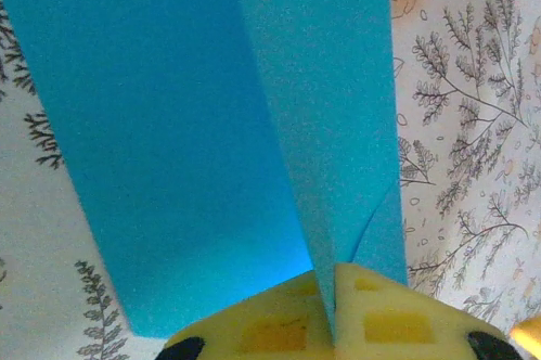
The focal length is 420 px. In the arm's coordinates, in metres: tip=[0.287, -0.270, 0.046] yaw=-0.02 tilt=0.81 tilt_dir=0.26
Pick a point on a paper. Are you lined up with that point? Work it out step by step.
Paper: pixel (248, 66)
Spot straight below the gripper: (269, 248)
Offset right in the picture ≈ -0.004 m
Offset up in the picture ≈ 0.048 m
Picture right, in the arm's axes = (cos(yaw), sin(yaw)) = (cos(-0.02), sin(-0.02)) = (1.000, -0.020)
Picture up, in the arm's axes = (-sin(yaw), cos(yaw)) = (0.020, 1.000)
Move = offset right · picture right + offset up · picture up = -0.004 · (1.000, -0.020) + 0.048 · (0.020, 1.000) = (-0.003, 0.048) m
New position = tip + move = (0.287, -0.270) + (-0.003, 0.048) = (0.284, -0.222) m
Length of the move = √((-0.003)² + 0.048²) = 0.048 m
Lined up (within 0.02 m)? 0.048 ≥ 0.02, so no
